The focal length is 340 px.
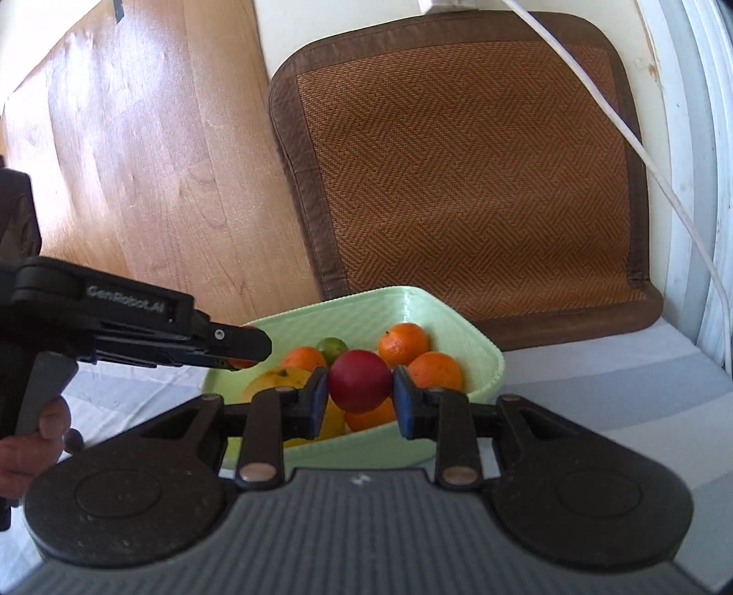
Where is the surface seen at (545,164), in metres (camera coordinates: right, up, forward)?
(0.176, 0.130, 0.277)

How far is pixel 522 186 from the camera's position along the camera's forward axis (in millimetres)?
290

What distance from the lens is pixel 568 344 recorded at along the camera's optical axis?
0.251 meters

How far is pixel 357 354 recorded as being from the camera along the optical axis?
0.141 meters

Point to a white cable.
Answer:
(631, 137)

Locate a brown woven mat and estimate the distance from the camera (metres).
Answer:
(472, 174), 0.294 metres

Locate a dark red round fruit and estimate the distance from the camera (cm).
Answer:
(360, 381), 13.3 cm

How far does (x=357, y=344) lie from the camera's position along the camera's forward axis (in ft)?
0.974

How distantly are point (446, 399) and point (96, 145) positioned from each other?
1.818ft

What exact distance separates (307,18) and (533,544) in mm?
413

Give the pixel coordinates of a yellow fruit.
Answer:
(279, 380)

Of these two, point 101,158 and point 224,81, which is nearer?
point 224,81

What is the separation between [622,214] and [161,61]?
1.861 ft

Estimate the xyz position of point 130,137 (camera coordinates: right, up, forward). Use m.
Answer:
(-0.311, 0.218, 0.344)

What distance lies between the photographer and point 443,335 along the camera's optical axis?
238 millimetres

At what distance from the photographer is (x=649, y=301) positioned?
0.262m

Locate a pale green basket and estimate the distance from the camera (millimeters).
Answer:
(485, 361), 179 millimeters

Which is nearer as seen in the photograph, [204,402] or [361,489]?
[361,489]

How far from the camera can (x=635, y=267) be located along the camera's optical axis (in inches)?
11.66

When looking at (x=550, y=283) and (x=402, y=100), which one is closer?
(x=402, y=100)

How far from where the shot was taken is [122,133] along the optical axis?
1.122 ft

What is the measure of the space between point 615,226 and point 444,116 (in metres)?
0.214
